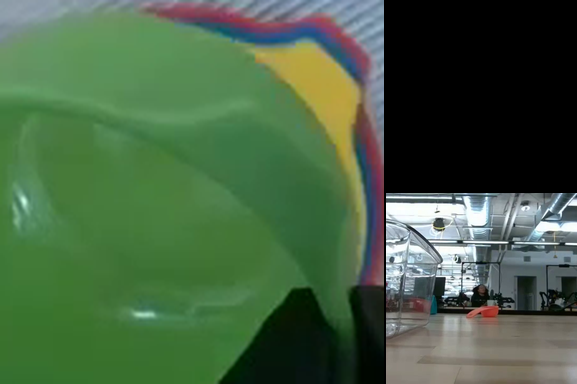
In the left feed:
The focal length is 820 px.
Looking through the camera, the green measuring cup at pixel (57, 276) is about 5.7 inches away.
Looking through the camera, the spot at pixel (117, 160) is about 5.4 inches away.
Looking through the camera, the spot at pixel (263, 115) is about 4.3 inches away.
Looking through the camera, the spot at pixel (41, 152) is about 5.5 inches away.
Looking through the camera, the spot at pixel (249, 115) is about 4.2 inches away.
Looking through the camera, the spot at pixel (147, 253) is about 5.6 inches away.
